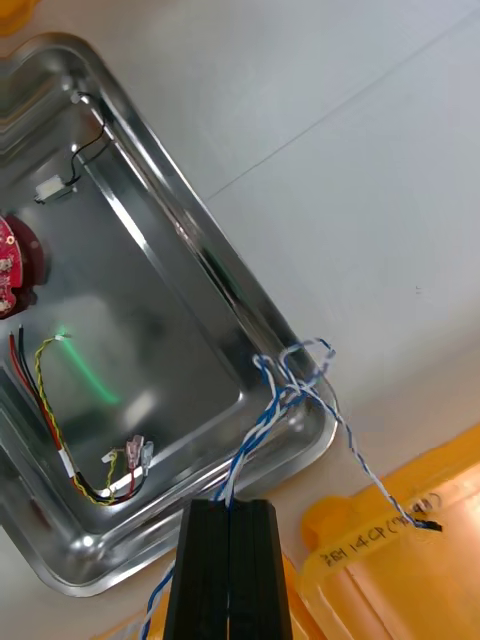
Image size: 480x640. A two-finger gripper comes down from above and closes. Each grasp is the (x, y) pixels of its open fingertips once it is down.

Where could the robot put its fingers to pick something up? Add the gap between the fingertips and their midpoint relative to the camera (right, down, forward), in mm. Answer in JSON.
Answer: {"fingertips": [[42, 174], [61, 211]], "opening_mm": 33, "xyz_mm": [-137, -97, 300]}

